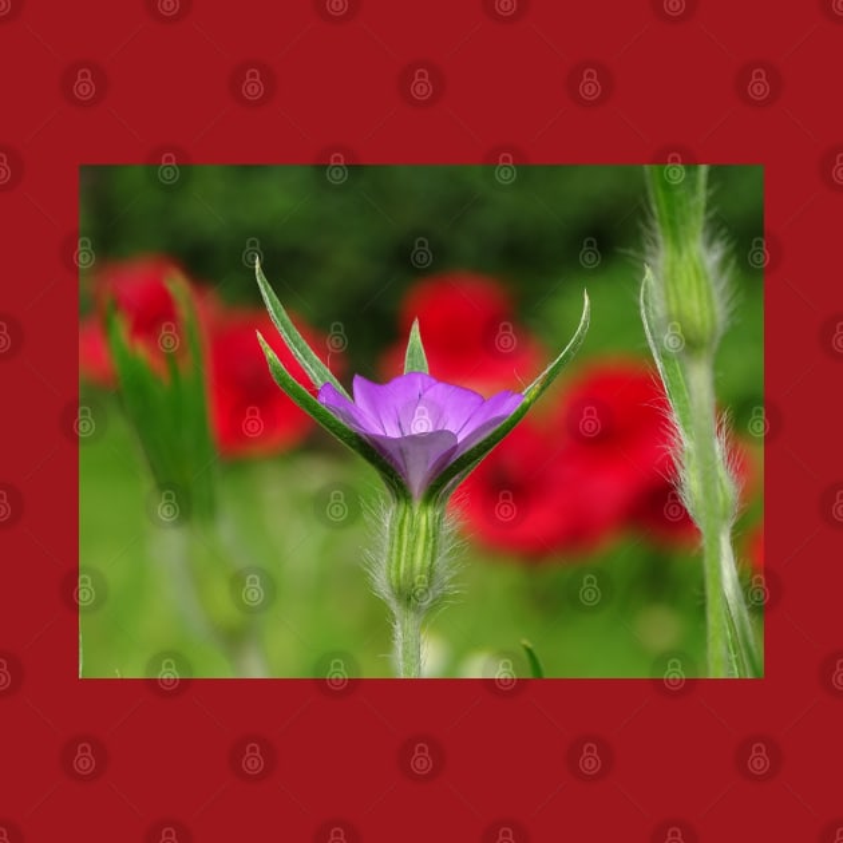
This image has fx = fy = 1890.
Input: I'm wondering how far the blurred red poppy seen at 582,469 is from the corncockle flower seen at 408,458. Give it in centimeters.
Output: Best guess: 21.9 cm.
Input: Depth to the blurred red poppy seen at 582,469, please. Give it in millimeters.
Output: I'd estimate 523 mm.
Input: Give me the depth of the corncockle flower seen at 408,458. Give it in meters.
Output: Around 0.309 m.
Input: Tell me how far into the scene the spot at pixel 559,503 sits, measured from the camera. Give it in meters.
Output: Close to 0.522 m.
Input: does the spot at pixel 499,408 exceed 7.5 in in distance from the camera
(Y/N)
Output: Y.
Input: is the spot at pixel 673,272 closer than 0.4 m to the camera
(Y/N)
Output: Y.
